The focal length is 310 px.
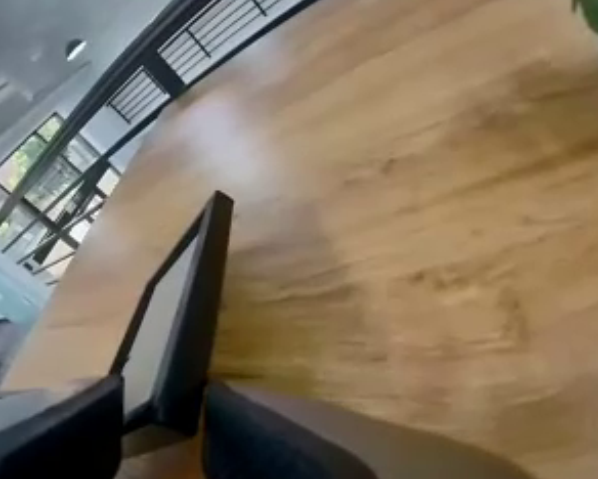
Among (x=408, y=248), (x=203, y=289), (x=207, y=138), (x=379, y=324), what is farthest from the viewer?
(x=207, y=138)

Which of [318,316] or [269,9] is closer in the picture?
[318,316]

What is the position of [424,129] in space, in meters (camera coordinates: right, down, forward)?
(0.094, -0.076, 0.231)

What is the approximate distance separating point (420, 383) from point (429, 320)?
0.096ft

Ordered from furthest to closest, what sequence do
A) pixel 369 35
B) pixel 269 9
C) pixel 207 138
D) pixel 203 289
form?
pixel 269 9, pixel 207 138, pixel 369 35, pixel 203 289

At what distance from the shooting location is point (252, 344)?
18.4 cm

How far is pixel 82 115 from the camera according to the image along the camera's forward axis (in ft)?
3.084

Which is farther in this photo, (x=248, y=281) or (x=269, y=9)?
(x=269, y=9)

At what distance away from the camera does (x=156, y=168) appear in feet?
1.614

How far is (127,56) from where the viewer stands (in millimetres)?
794

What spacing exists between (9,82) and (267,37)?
527.9cm

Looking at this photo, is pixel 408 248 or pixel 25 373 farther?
pixel 25 373

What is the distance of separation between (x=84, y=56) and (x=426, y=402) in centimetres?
716.0

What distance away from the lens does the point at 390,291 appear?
0.559 feet

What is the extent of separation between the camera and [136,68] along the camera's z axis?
836mm

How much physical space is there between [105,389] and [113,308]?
0.244 metres

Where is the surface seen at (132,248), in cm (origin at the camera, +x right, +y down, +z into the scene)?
(-20.2, 1.3, 34.4)

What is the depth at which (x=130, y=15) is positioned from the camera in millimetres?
4360

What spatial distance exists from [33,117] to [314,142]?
5.984 m

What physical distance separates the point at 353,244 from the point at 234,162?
0.201 metres

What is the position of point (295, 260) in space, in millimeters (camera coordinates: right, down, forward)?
(-2, 14, 213)

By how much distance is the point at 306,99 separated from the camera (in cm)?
35.8

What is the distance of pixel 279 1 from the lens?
4.633 metres
